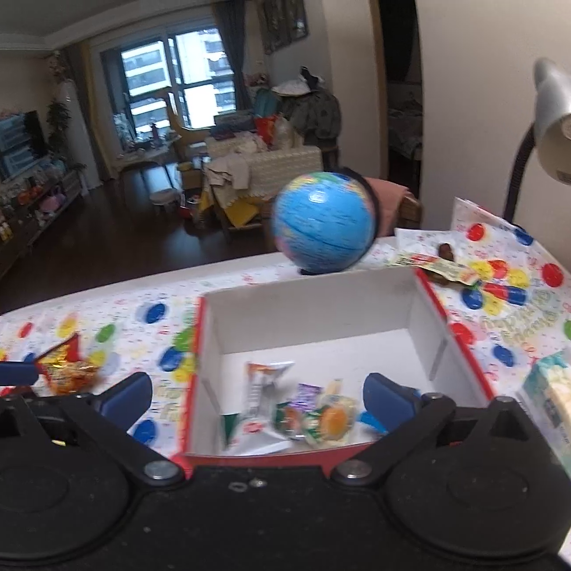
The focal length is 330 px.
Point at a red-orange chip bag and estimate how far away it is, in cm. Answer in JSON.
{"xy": [67, 373], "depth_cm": 40.2}
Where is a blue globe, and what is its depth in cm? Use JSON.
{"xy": [323, 218], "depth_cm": 37.2}
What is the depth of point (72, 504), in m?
0.041
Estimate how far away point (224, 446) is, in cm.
33.6
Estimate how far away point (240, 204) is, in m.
2.026
